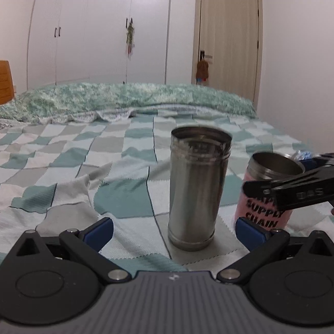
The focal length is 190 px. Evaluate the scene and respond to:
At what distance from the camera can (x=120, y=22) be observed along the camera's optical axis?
5.364 feet

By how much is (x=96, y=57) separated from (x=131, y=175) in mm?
1990

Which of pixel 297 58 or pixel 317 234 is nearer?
pixel 317 234

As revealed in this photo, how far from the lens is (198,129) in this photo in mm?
204

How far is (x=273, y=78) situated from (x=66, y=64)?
7.980 feet

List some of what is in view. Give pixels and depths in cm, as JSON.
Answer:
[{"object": "green fluffy blanket", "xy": [123, 99], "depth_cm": 95.6}, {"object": "checked bed cover", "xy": [60, 164], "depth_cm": 44.5}, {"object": "tall steel cup", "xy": [197, 186], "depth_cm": 18.7}]

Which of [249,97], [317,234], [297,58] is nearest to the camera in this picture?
[317,234]

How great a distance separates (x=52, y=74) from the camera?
5.794 feet

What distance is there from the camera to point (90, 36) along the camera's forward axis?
1.66 meters

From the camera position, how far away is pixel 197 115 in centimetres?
94.8

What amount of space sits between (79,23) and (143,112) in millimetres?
1739

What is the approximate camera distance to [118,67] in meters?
1.87

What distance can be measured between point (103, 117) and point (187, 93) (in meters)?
0.47

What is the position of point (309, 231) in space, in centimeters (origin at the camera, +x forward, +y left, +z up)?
(23.6, -23.0, -10.3)

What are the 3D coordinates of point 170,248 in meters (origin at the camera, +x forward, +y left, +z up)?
(0.235, -0.004, -0.105)

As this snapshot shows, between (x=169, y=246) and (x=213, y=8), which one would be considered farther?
(x=213, y=8)

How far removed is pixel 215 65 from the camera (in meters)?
1.98

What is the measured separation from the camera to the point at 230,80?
207.9 cm
